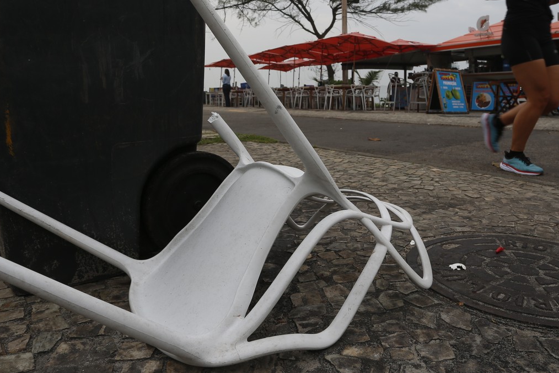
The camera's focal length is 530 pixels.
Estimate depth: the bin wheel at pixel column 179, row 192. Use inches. About 43.6 in from the camera.
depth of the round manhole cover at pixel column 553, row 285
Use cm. It's 100.9 cm away.
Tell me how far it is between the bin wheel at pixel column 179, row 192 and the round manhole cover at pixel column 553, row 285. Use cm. It's about 75.7 cm.
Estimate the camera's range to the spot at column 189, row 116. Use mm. I'd say 1126 mm.
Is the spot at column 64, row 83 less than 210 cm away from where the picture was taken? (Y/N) Y
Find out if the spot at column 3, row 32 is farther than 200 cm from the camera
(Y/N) N
